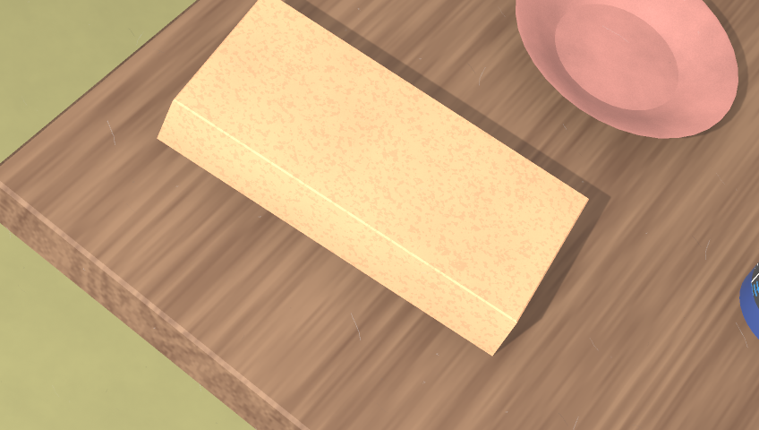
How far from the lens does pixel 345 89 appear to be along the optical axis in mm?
1101

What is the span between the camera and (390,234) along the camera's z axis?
105.3cm

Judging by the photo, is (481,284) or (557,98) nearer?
(481,284)

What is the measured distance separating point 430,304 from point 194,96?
0.169 meters

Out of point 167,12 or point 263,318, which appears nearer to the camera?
point 263,318

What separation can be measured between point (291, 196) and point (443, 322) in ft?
0.351

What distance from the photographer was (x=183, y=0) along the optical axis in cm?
230.8

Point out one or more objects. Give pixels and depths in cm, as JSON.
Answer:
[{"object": "plate", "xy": [635, 61], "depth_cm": 124.2}]

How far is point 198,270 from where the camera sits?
1042mm

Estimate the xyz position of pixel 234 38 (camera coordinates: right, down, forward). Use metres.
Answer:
(-0.080, -0.098, 1.095)

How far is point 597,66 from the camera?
122.7 centimetres

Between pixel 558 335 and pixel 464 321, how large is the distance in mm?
64

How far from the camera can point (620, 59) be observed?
1.238m

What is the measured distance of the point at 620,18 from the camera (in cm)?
126.0

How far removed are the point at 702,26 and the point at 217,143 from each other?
365 millimetres

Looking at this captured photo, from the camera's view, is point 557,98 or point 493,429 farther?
point 557,98

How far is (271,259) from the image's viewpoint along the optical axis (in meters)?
1.062

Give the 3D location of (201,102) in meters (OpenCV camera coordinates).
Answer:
(-0.095, -0.060, 1.061)
